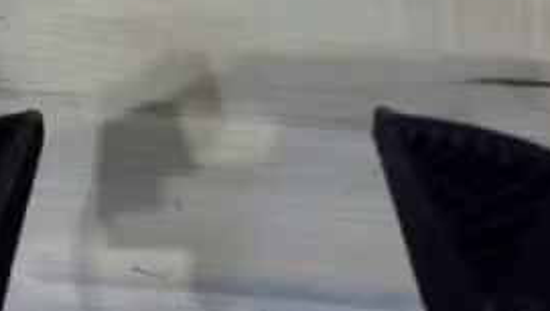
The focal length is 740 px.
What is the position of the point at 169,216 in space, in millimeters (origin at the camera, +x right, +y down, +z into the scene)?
(-55, 31, 385)

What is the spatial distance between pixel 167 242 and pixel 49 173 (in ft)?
0.23

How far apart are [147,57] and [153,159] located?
0.173ft

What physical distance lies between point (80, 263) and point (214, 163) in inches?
3.35

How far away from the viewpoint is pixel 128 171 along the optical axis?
0.38 m

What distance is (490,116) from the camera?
402mm

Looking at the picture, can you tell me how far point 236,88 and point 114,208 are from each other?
8.8 cm

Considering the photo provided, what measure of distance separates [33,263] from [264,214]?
12.1 centimetres

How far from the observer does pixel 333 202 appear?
1.296 ft

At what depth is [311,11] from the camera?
15.28 inches

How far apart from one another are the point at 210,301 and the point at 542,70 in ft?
0.69

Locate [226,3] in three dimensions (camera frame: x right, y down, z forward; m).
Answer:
(-0.025, -0.080, 0.382)

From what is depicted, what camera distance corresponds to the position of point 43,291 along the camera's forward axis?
1.244 feet

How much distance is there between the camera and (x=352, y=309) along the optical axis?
1.310 ft

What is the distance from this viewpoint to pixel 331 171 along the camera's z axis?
0.39m

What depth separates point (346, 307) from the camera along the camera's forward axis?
399mm

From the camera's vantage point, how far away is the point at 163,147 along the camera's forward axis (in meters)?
0.38

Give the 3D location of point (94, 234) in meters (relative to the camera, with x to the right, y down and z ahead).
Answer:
(-0.093, 0.041, 0.381)

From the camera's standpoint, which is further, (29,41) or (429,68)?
(429,68)
